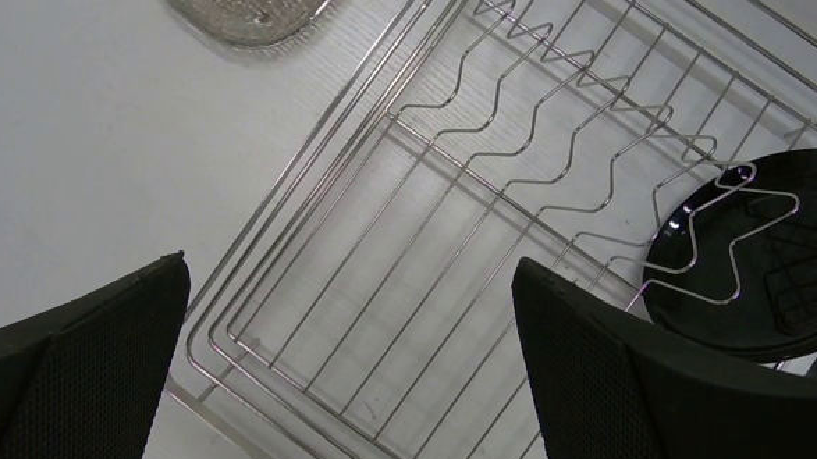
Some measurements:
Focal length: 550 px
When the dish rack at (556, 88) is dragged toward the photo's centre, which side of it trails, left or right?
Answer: Right.
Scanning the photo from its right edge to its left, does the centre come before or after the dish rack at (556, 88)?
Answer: After.
